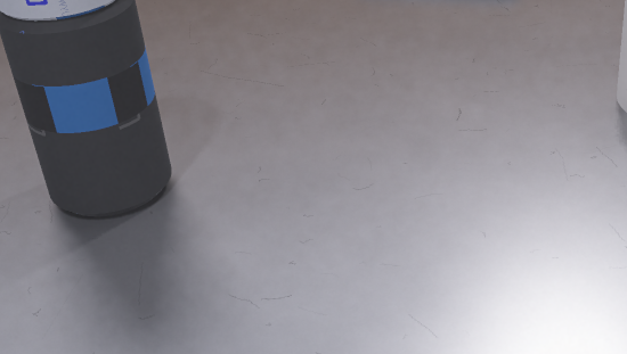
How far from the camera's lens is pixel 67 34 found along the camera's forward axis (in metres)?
0.491

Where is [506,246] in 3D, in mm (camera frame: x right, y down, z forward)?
(102, 37, 493)

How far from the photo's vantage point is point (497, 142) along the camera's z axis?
58.3 cm

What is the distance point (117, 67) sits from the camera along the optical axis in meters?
0.512

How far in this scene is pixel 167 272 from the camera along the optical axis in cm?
50.4

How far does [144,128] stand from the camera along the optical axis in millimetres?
539

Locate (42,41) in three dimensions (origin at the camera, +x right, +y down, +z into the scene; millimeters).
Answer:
(-136, -68, 492)

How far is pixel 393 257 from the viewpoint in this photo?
49.4 cm

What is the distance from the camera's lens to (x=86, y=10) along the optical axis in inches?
19.36

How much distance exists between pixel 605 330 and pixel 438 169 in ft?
0.543

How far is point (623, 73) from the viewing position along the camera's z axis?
59.6 centimetres

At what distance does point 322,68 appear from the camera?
695 mm

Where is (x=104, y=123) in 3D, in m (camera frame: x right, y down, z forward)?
(-0.112, -0.029, 0.520)
